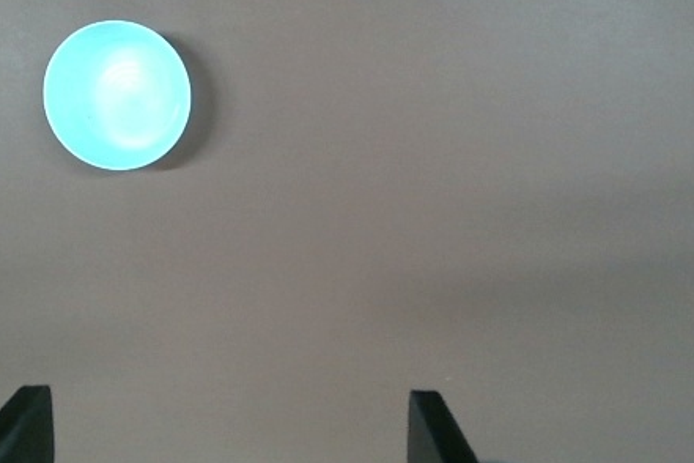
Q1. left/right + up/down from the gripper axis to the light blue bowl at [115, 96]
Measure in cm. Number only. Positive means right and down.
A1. (-12, -9)

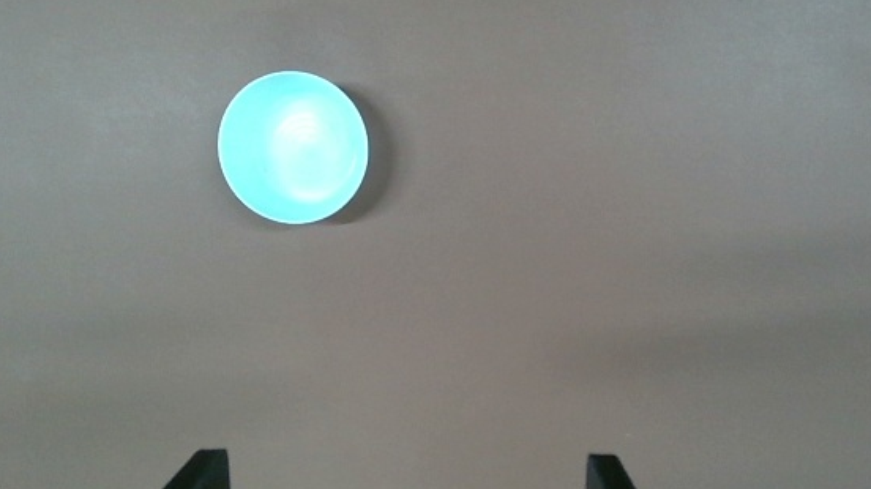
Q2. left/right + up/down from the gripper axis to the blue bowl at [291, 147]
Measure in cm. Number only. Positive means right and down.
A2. (-12, -10)

